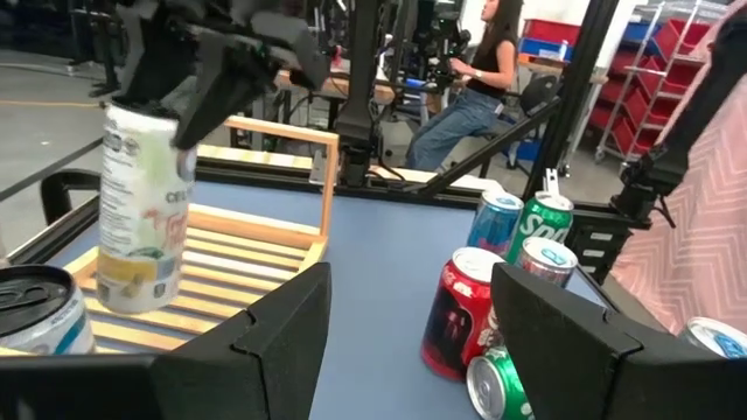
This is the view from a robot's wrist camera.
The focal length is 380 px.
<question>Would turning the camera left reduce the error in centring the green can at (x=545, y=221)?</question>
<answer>No.</answer>
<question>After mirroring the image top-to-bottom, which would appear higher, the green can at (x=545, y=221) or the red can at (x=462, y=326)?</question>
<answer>The red can.</answer>
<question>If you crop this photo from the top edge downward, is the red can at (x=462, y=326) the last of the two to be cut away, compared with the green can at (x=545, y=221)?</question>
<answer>Yes.</answer>
